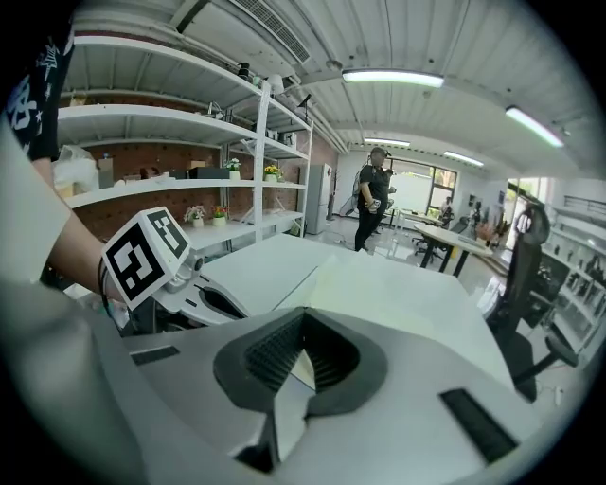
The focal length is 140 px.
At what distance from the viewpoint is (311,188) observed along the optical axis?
2.822m

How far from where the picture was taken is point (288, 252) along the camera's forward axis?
1.713ft

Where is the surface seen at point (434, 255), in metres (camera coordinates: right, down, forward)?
(2.580, 0.320, 2.282)

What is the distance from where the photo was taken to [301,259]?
481mm

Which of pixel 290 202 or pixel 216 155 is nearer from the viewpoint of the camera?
pixel 216 155

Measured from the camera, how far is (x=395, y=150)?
4055 millimetres

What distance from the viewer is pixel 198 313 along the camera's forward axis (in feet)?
0.381

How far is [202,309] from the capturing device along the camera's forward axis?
0.410ft

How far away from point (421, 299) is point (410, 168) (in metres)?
6.011

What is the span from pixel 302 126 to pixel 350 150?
3.924 metres

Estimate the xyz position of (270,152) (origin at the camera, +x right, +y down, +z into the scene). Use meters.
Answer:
(-0.463, -1.155, 1.718)

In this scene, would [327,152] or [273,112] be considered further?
[327,152]

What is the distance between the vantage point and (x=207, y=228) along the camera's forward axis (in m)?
1.155

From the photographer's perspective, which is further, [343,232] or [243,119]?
[343,232]

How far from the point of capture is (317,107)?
256.3 cm

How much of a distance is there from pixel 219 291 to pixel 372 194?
1970mm

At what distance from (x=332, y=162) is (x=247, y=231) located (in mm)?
4535

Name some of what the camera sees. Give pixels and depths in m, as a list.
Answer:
- sheet [399,294]: 0.325 m
